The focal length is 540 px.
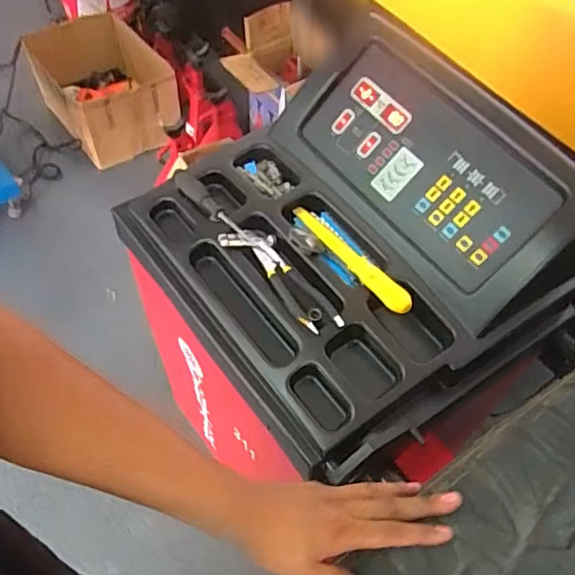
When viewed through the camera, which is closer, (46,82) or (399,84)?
(399,84)

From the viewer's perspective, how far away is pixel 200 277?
0.880 m

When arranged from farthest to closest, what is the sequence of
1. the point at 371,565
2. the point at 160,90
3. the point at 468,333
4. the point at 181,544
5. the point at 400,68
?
the point at 160,90, the point at 181,544, the point at 400,68, the point at 468,333, the point at 371,565

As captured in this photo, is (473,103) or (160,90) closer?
(473,103)

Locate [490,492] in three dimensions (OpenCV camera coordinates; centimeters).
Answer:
(16.8, 16.9, 42.0)

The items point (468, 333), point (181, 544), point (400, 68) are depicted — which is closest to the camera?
point (468, 333)

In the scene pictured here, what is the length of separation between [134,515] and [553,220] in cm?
121.5

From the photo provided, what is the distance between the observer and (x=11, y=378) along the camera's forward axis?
33.2 centimetres

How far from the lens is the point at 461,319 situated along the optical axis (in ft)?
2.514

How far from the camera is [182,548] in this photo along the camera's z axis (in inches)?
51.74

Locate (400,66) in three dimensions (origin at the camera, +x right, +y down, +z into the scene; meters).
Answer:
(0.174, -0.323, 0.899)

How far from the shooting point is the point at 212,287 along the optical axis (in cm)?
86.9

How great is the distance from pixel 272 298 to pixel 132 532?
90.3 centimetres

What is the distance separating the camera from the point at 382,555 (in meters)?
0.432

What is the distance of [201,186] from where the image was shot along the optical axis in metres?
0.953

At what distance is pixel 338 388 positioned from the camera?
2.386 feet

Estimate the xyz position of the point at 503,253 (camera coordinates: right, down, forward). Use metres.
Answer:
(0.299, -0.042, 0.764)

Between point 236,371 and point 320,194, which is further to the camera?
point 320,194

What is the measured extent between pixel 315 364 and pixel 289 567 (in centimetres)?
36.2

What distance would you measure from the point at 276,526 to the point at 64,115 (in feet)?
6.490

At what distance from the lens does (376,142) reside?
2.960 ft

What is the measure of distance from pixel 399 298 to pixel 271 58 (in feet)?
4.503

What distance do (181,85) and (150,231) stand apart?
4.484 ft
